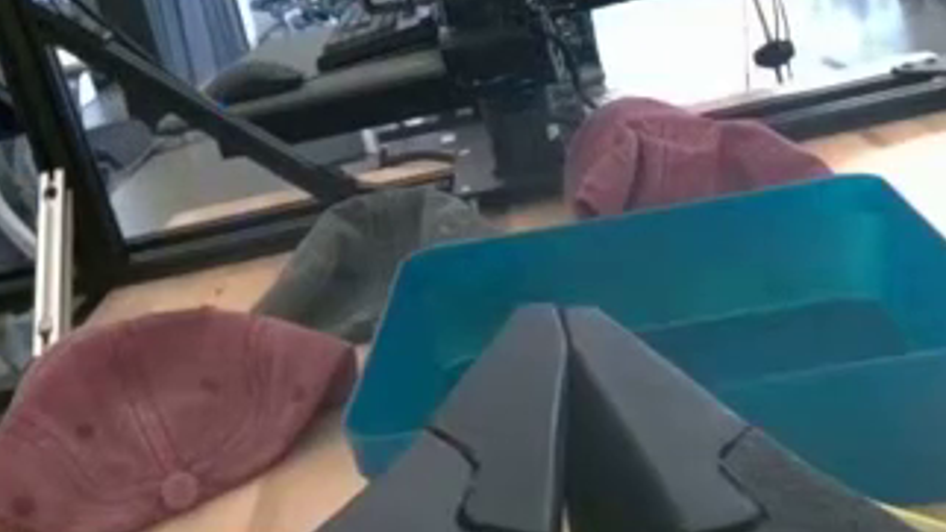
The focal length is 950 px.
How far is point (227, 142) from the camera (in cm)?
78.2
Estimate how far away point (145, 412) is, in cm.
47.3
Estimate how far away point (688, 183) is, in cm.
57.7
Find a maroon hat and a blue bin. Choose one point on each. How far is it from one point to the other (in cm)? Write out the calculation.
Maroon hat: at (165, 404), depth ≈ 47.5 cm
Blue bin: at (797, 292), depth ≈ 49.4 cm
Offset across the image ≈ 32.8 cm
Depth offset = 49.4 − 47.5 = 1.9 cm
Straight-line distance = √(offset across the image² + depth offset²) = √(32.8² + 1.9²) = 32.9 cm
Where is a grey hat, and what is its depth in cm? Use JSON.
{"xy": [327, 295], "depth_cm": 60.2}
